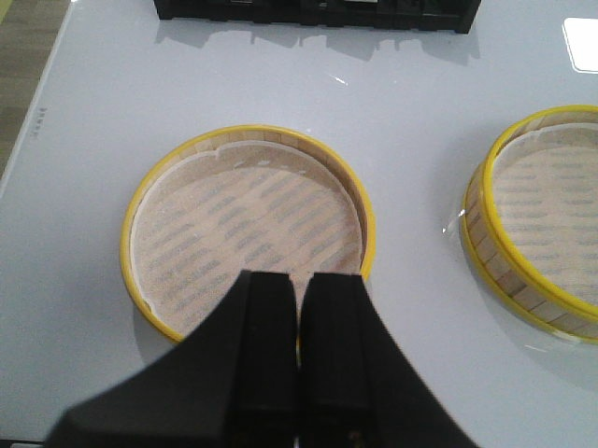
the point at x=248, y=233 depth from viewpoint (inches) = 17.2
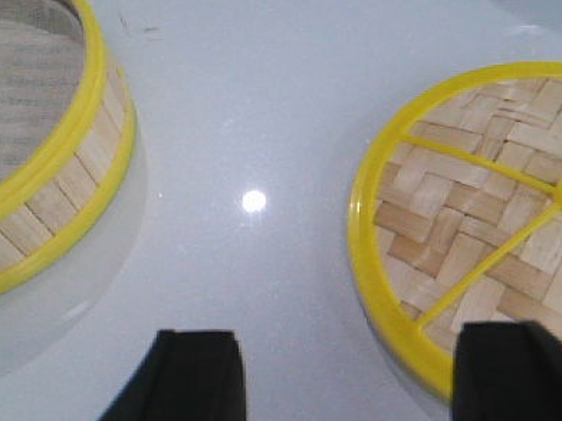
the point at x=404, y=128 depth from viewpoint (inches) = 15.8
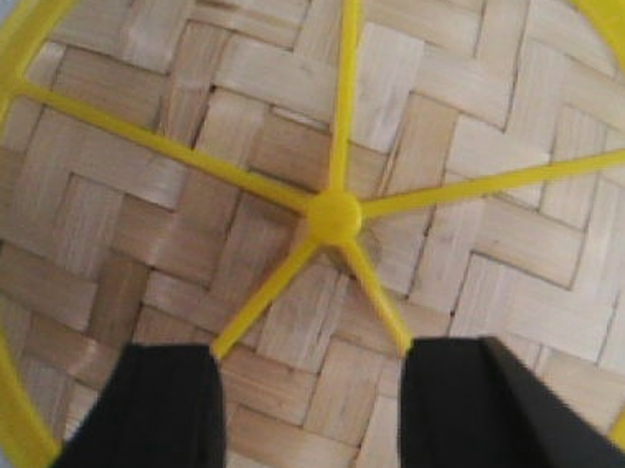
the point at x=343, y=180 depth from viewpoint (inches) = 8.3
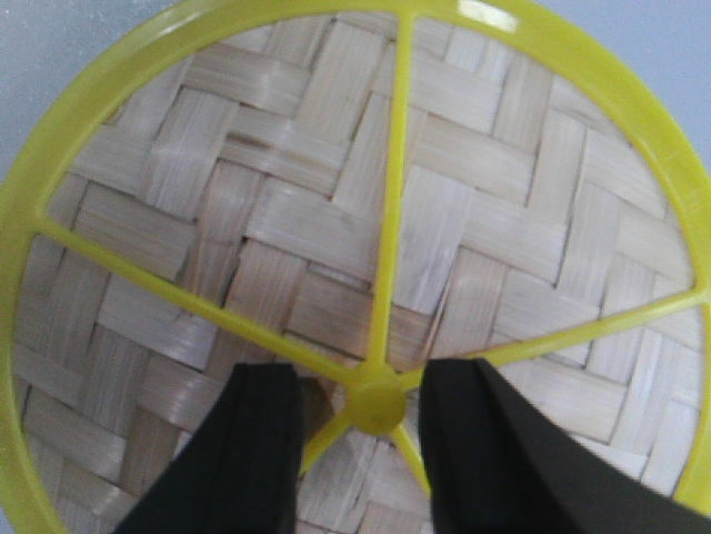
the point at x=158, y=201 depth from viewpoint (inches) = 5.5
